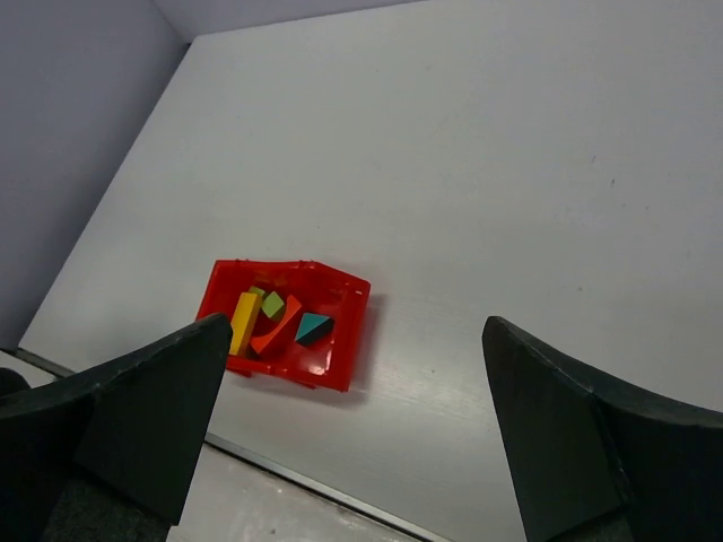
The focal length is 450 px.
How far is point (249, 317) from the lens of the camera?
1.680 feet

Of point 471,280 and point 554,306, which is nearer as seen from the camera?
point 554,306

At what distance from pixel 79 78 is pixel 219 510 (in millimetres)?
787

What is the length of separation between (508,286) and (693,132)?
0.786 feet

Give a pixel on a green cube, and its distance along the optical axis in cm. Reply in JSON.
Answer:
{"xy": [272, 303], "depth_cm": 52.2}

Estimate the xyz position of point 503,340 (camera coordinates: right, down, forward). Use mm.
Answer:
(38, 21, 126)

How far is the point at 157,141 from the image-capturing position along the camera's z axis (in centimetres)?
81.3

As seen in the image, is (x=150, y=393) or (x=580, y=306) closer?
(x=150, y=393)

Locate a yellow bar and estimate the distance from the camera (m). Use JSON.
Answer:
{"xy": [245, 322], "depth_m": 0.511}

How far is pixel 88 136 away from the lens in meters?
0.828

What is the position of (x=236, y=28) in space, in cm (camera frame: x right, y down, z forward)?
(-27.0, -47.8, 87.9)

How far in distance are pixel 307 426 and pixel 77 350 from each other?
16.74 inches

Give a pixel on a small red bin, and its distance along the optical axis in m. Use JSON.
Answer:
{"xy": [353, 330], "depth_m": 0.468}

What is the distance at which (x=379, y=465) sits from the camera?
0.425 m

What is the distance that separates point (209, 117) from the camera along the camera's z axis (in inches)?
30.67

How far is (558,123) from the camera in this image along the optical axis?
50.3 cm

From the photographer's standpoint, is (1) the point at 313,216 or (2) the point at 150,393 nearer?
(2) the point at 150,393

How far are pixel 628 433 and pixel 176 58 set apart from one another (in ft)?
3.694

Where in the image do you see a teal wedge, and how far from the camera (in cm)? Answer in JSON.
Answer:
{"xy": [313, 328], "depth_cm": 48.8}

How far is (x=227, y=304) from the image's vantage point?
1.721ft

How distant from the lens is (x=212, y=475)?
1.579 feet
